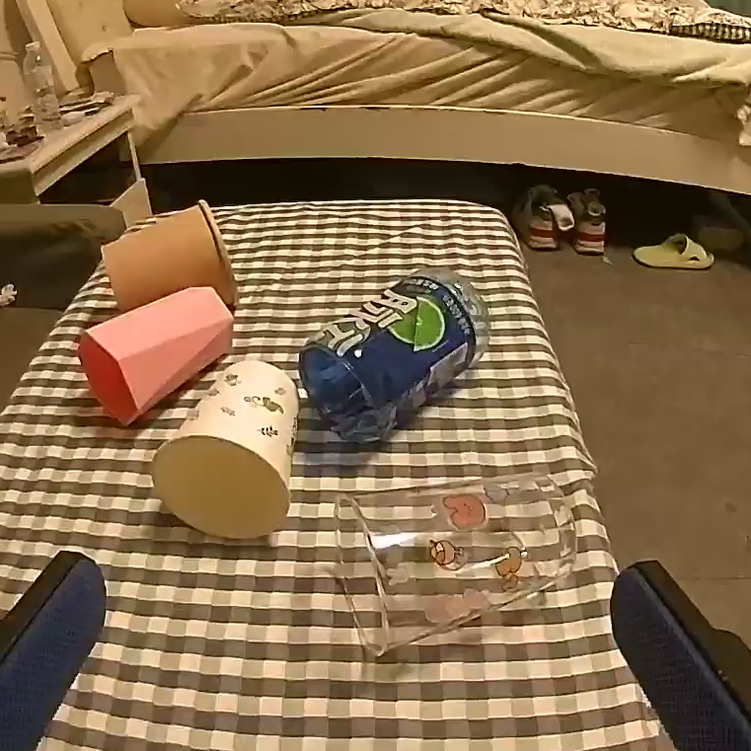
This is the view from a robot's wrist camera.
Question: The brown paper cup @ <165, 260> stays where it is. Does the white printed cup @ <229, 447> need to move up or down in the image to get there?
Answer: Up.

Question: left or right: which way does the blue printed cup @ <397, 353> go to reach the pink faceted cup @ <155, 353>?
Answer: Left.

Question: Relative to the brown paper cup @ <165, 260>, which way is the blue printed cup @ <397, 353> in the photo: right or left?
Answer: Right.

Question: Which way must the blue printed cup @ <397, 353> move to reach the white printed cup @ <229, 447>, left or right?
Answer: Left.

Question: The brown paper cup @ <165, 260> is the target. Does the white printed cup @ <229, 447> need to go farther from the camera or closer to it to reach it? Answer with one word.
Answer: Farther.

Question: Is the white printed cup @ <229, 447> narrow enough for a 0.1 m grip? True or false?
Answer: True.

